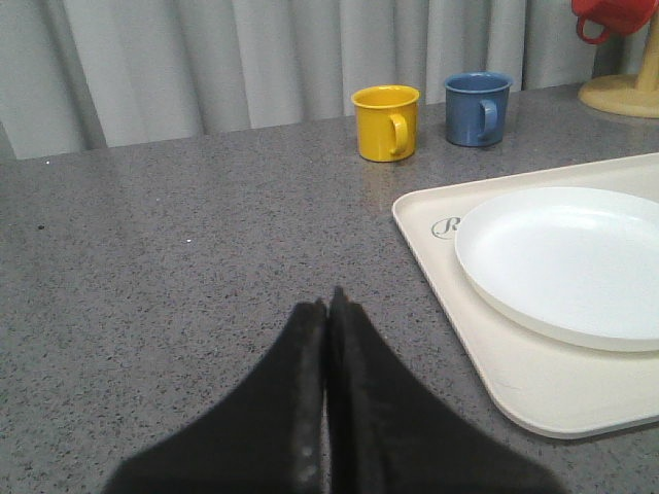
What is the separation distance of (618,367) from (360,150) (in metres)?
0.38

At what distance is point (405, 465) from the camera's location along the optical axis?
60 millimetres

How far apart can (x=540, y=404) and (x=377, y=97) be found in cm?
41.8

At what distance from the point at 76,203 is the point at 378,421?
0.58 metres

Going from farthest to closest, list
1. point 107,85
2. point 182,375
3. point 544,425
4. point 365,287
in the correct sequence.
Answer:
point 107,85
point 365,287
point 182,375
point 544,425

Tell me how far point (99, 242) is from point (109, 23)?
1.020 feet

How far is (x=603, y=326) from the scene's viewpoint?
1.086ft

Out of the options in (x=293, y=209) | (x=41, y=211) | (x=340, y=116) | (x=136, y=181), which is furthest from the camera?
(x=340, y=116)

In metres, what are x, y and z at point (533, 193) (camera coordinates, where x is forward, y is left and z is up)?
(0.461, -0.185, 0.027)

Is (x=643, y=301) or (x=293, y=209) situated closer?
(x=643, y=301)

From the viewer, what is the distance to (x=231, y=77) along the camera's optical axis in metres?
0.71

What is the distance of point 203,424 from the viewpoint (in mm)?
67

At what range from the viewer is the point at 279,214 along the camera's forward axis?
505 millimetres

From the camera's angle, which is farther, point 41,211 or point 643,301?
point 41,211

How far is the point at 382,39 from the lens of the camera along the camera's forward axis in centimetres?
71.6

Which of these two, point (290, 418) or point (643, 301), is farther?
point (643, 301)

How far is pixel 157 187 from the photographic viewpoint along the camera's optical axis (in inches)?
23.04

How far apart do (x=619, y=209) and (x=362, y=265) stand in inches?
8.80

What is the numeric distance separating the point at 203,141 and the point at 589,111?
524 mm

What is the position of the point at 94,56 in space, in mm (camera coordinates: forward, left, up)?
(650, 301, 215)

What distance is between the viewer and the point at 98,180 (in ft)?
2.02

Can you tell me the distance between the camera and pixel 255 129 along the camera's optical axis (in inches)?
28.93

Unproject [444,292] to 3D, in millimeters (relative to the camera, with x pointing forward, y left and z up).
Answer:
(376, -85, -51)
